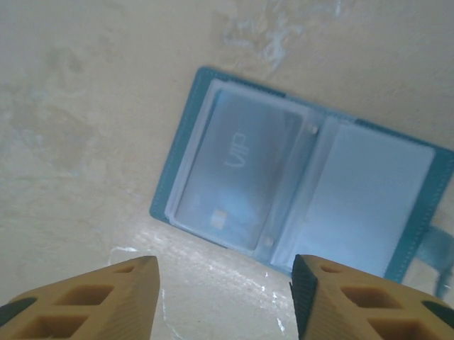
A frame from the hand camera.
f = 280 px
**Question:** To put the open wallet located at <312, 188> at the image centre by sliding the object itself, should it move right or left? Format: JSON
**Answer:** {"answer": "left"}

**Question:** Is the pocketed card located at <237, 166>'s center x pixel coordinate less than the open wallet located at <312, 188>'s? Format: JSON
**Answer:** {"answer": "yes"}

